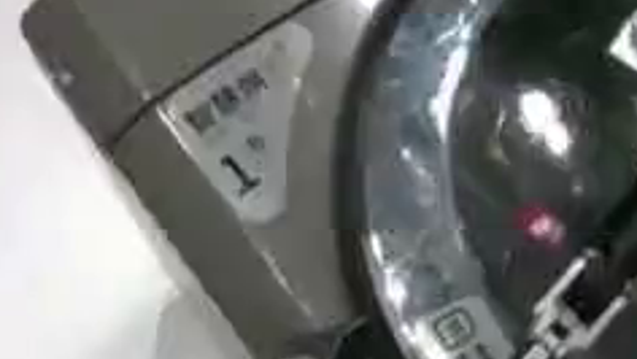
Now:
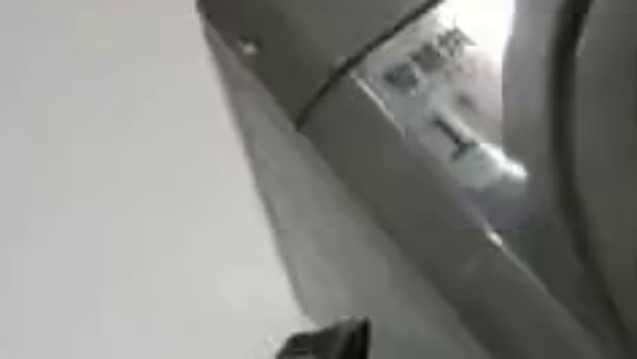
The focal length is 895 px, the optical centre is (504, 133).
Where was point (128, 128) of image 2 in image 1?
[6, 81]
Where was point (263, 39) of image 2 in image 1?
[79, 68]
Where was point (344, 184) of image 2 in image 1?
[145, 209]
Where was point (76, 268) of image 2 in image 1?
out of view
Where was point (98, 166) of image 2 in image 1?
out of view
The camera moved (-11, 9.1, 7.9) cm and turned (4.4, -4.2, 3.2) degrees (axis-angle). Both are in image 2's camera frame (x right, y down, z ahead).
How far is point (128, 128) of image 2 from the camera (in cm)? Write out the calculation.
In image 1: (6, 81)
Lens distortion: small
Corrected for the turn = (6, 81) rotated by (-4.4, 4.2, -3.2) degrees = (89, 175)
Disparity in y = 175 - 128 = 47 px
Pixels from centre = 175 - 133 = 42 px
Depth = (focal length * move down - pixels from centre * move ahead) / disparity = (895 * 9.1 - 42 * 7.9) / 47 = (8144.5 - 331.8) / 47 = 7812.7 / 47 = 166.2 cm
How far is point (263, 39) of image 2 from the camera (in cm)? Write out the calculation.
In image 1: (79, 68)
Lens distortion: small
Corrected for the turn = (79, 68) rotated by (-4.4, 4.2, -3.2) degrees = (156, 159)
Disparity in y = 159 - 39 = 120 px
Pixels from centre = 159 - 133 = 26 px
Depth = (focal length * move down - pixels from centre * move ahead) / disparity = (895 * 9.1 - 26 * 7.9) / 120 = (8144.5 - 205.4) / 120 = 7939.1 / 120 = 66.2 cm
